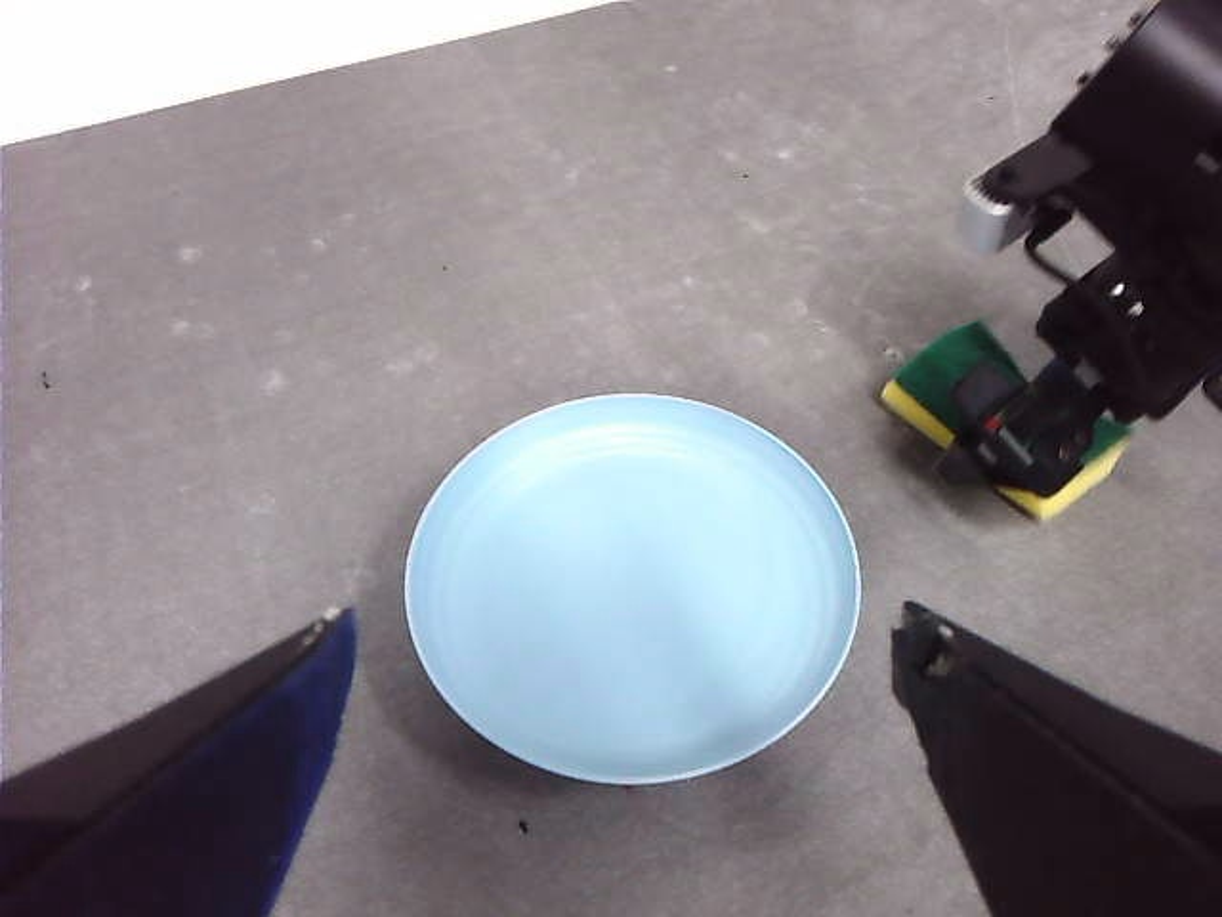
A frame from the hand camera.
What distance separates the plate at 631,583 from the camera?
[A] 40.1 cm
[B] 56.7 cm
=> [A] 40.1 cm
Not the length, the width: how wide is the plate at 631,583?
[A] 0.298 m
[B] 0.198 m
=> [B] 0.198 m
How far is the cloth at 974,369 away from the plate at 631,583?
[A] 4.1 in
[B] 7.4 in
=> [B] 7.4 in
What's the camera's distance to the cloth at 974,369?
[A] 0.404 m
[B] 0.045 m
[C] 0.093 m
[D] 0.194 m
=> [A] 0.404 m
